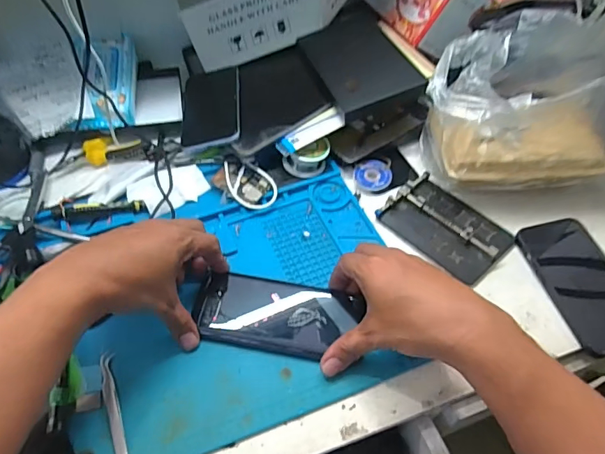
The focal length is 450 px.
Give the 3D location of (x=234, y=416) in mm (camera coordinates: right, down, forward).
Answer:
(-62, 171, 391)

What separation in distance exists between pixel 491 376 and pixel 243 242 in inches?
11.15

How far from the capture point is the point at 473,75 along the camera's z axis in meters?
0.459

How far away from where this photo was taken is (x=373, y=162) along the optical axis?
0.575 meters

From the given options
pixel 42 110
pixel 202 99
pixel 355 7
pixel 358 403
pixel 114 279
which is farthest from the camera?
pixel 355 7

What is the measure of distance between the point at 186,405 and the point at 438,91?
392 mm

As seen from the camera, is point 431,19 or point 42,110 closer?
point 42,110

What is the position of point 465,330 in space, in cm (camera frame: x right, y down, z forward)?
(11.7, 7.6, 33.0)

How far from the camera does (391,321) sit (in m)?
0.362

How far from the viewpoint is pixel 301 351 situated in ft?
1.387

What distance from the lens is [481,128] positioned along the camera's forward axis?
0.496 metres

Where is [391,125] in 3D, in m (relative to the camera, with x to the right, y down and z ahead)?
(0.113, -0.129, 0.603)

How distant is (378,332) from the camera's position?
0.370m

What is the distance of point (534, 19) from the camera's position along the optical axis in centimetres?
48.4

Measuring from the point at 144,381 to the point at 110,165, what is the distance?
29.1 centimetres

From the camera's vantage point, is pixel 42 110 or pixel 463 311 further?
pixel 42 110

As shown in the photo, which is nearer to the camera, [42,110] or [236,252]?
[236,252]

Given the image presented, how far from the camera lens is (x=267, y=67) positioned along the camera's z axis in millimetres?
647

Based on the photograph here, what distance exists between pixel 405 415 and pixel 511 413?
0.107 m

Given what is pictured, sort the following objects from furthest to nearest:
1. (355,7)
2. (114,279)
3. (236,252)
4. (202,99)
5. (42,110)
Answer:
(355,7) > (202,99) > (42,110) > (236,252) > (114,279)

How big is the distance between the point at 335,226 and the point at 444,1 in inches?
13.07

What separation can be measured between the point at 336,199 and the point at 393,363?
0.206m

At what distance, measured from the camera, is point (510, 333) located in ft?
1.098
